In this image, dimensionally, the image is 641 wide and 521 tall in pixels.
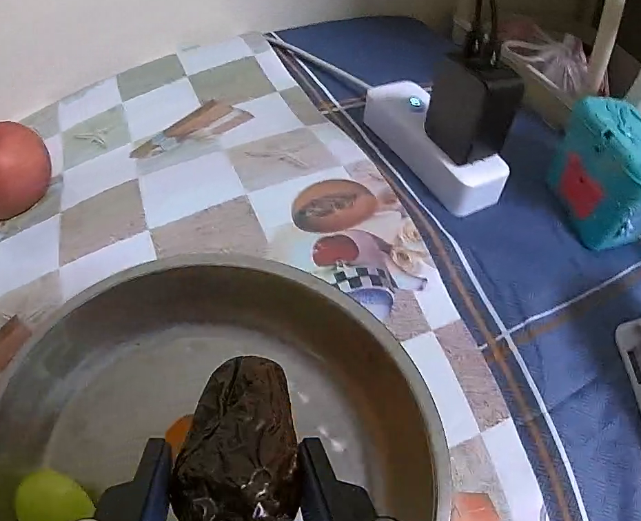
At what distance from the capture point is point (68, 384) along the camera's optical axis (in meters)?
0.196

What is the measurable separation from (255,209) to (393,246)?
8.6cm

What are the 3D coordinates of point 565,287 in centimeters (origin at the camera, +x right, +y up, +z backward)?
(15.9, -0.9, -24.0)

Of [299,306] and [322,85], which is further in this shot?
[322,85]

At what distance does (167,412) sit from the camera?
0.198 m

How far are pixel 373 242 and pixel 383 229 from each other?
0.011 metres

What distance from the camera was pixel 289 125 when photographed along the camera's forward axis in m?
0.323

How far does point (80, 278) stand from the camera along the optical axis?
236 millimetres

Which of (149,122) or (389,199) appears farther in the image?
(149,122)

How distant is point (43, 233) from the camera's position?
0.264 meters

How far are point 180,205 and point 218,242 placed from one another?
4.3 centimetres

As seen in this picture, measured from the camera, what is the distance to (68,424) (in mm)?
188

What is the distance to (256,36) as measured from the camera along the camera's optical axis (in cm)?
38.8

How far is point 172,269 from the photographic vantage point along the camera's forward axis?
8.26 inches

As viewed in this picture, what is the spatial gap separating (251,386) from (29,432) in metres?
0.162

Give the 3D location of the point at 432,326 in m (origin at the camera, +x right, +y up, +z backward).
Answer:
(0.063, -0.034, -0.227)

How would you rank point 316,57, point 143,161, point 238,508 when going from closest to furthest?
point 238,508
point 143,161
point 316,57

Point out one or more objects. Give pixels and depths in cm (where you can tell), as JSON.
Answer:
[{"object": "white power strip", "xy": [464, 188], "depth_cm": 25.8}, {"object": "dark wrinkled avocado", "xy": [240, 465], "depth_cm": 9.0}, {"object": "green fruit", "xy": [53, 503], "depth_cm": 13.8}, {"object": "teal box", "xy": [611, 179]}]
